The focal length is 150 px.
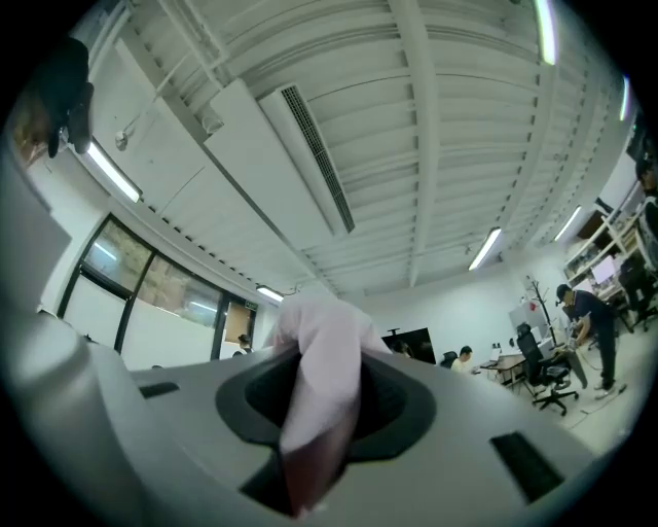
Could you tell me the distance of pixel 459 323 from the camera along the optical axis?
8.223 feet

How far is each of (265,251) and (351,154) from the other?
1841 millimetres

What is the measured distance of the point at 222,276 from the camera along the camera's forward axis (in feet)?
8.461

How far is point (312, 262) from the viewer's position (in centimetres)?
265.7

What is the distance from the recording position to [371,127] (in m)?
1.038

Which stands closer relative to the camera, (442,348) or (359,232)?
(359,232)

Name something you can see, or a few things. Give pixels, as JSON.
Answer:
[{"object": "cloth", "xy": [323, 360]}]

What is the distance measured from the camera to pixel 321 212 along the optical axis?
1438mm

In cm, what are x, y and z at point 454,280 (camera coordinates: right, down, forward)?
(288.8, 43.6, 296.4)

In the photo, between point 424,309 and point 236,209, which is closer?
point 236,209

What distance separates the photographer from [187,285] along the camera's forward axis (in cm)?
222.0

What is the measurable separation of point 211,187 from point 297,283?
244.2 cm

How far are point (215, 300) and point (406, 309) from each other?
404.7cm

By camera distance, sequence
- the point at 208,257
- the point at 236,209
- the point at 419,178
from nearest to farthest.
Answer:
the point at 419,178 → the point at 236,209 → the point at 208,257

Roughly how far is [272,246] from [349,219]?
4.285ft

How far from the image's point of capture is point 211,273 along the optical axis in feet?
8.041

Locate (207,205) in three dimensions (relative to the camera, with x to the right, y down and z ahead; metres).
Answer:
(-1.488, -0.688, 1.557)

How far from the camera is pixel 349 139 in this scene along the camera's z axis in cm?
113.4
